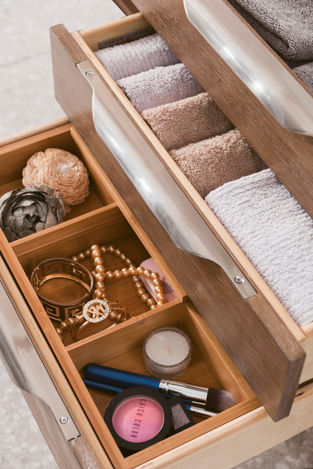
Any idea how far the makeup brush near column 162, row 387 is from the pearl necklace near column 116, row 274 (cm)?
~17.2 centimeters
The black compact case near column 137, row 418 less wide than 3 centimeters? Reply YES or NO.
NO
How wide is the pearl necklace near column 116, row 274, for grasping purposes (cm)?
It measures about 9.0 centimeters.
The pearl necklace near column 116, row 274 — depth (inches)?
The camera is 35.6 inches from the pearl necklace near column 116, row 274.
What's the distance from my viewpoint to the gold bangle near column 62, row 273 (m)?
0.906 meters, roughly.
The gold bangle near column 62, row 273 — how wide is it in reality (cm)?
It's about 7.1 centimeters across.
